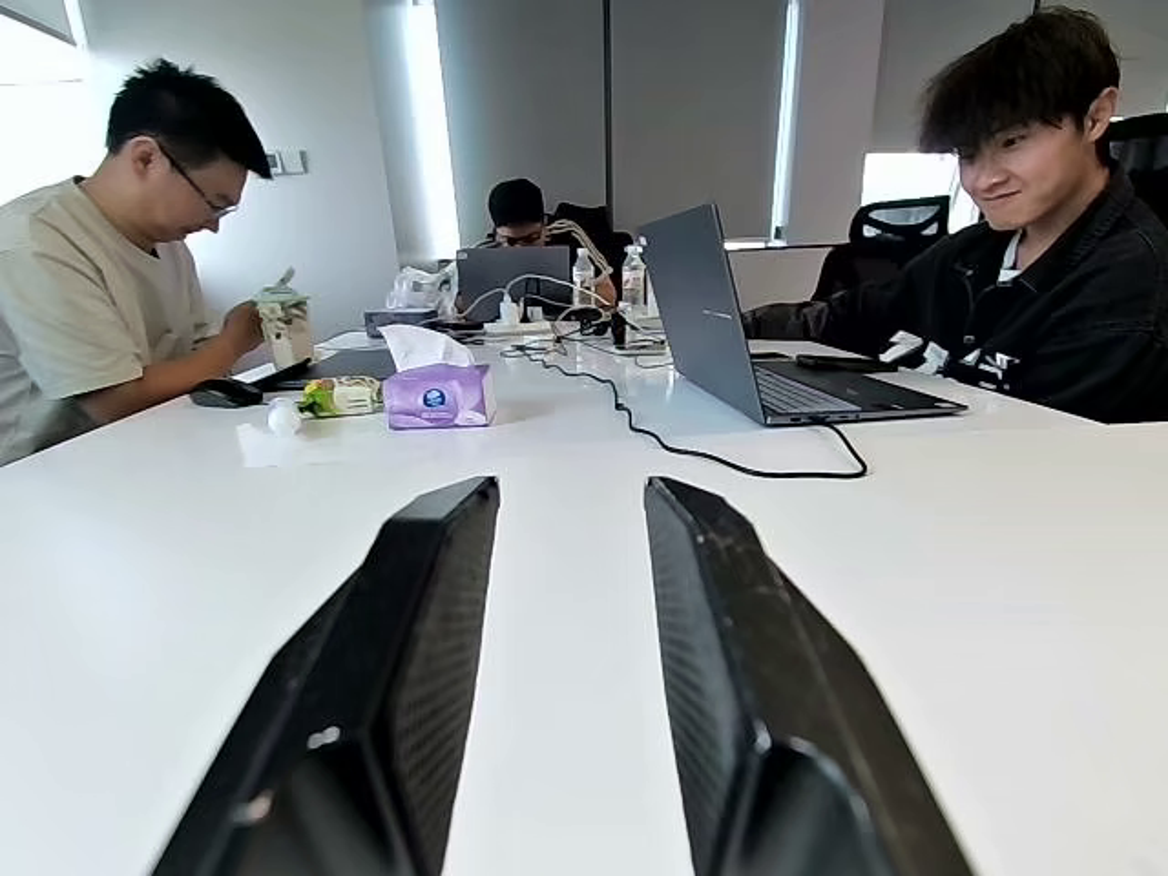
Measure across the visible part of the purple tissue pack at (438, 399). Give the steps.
Actual size ≈ 7.6 cm
Edges: (438, 364), (438, 427)
Apparent size = 427 - 364 = 63 px
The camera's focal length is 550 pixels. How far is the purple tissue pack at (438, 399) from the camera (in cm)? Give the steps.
Distance from the camera = focal length * actual size / apparent size = 550 * 7.6 / 63 = 66.3 cm
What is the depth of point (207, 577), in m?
0.36
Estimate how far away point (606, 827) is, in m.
0.20
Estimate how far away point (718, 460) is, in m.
0.53
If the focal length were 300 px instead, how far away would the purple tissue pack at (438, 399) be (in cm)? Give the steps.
Distance from the camera = focal length * actual size / apparent size = 300 * 7.6 / 63 = 36.2 cm
